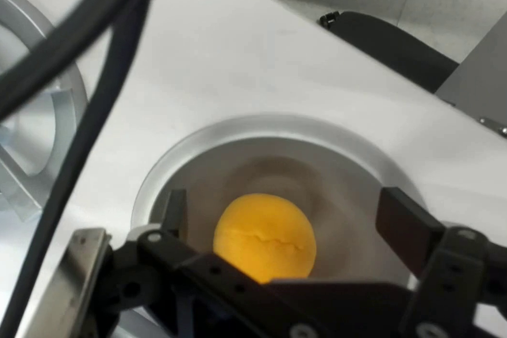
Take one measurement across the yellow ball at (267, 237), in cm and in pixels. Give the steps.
Actual size ~ 5.9 cm
Opposite edges: (225, 209), (313, 267)
Apparent size = sqrt((313 - 225)**2 + (267 - 209)**2) = 105 px
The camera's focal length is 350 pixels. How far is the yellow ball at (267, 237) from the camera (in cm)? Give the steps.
Depth = focal length * actual size / apparent size = 350 * 5.9 / 105 = 19.7 cm
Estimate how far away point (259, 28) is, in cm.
16.2
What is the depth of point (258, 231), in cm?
19.3
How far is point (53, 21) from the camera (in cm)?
18.0
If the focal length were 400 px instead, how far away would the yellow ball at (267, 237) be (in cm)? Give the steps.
Depth = focal length * actual size / apparent size = 400 * 5.9 / 105 = 22.5 cm
